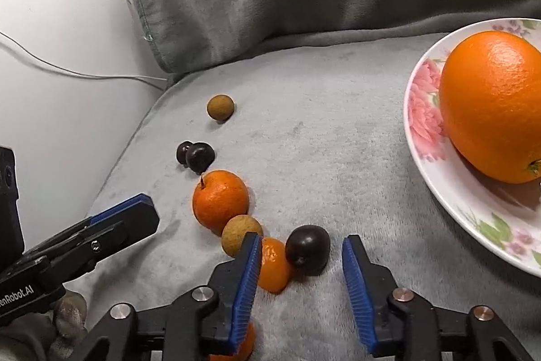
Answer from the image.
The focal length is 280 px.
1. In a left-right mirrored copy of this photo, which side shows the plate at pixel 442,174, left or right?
left
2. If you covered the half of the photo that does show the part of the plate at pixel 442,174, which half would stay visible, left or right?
left
